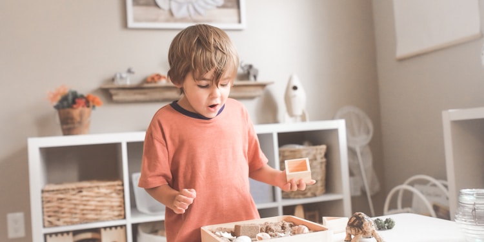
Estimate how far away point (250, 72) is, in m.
2.51
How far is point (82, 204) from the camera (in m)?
1.98
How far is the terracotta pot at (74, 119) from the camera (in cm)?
208.2
